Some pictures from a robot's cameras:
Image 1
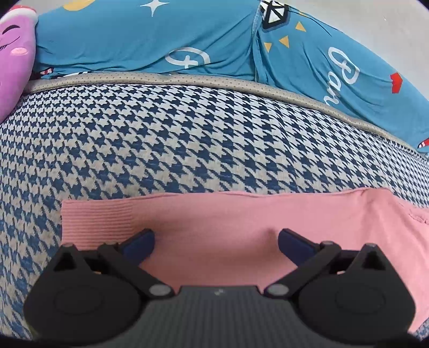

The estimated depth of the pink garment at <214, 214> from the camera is 15.6cm.
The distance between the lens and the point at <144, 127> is 21.1cm.
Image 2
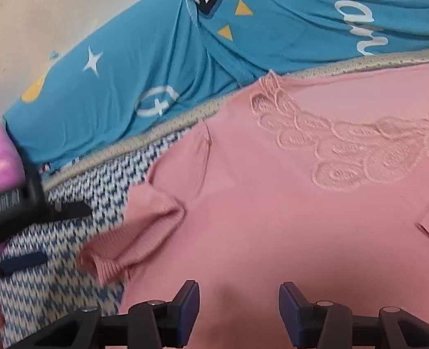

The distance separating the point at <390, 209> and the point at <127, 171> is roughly 30.8cm.
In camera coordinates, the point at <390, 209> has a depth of 17.0cm.
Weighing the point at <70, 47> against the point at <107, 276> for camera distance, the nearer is the point at <107, 276>.
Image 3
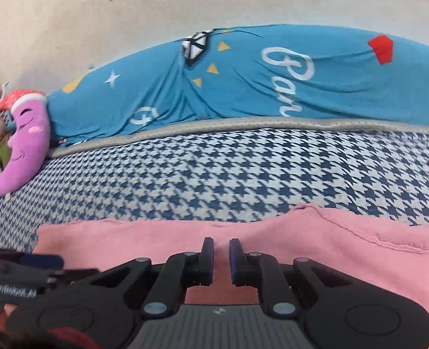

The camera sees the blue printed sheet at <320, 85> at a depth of 29.6cm.
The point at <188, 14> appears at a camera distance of 37.0cm.
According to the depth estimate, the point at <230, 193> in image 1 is 16.6cm from the camera.
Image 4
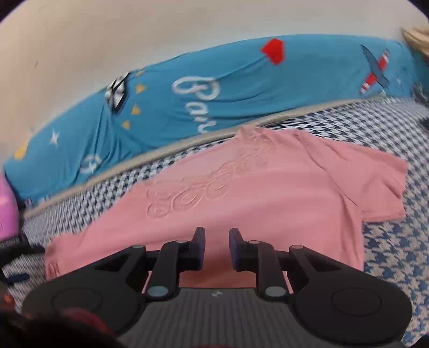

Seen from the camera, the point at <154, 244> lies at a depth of 22.8cm.
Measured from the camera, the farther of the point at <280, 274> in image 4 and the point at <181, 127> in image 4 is the point at <181, 127> in image 4.
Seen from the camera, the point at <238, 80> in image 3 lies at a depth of 33.6cm.
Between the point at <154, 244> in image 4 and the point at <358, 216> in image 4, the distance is 24.3cm.
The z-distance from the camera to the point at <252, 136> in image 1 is 23.0cm.
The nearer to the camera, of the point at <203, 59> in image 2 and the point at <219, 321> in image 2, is the point at <219, 321> in image 2.
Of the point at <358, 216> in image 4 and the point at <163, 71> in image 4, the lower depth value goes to the point at <358, 216> in image 4.
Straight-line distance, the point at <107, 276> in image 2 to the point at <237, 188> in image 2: 13.6cm.
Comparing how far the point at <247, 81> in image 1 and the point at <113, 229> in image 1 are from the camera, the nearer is the point at <113, 229> in image 1.
